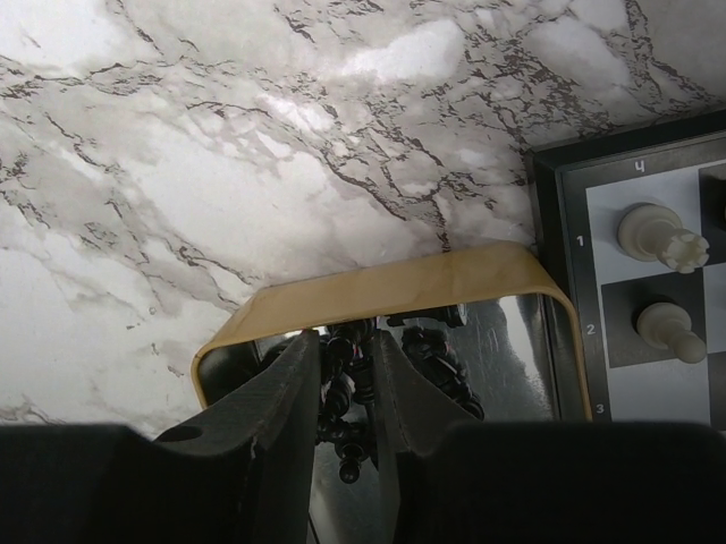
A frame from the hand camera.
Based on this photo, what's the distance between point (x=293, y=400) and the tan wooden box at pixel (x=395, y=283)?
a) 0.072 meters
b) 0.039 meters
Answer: a) 0.072 meters
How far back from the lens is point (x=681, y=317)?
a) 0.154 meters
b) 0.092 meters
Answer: a) 0.154 meters
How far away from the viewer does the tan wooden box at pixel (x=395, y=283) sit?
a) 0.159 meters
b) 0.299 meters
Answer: a) 0.159 meters
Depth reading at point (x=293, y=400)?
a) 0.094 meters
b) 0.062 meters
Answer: a) 0.094 meters
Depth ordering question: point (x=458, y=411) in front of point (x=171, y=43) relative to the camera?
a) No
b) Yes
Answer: b) Yes
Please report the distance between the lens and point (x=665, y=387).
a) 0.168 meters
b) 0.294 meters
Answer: a) 0.168 meters
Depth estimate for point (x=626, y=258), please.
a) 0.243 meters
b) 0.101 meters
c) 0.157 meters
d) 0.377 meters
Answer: c) 0.157 meters
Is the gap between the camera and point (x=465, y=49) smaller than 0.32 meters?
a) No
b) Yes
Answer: b) Yes
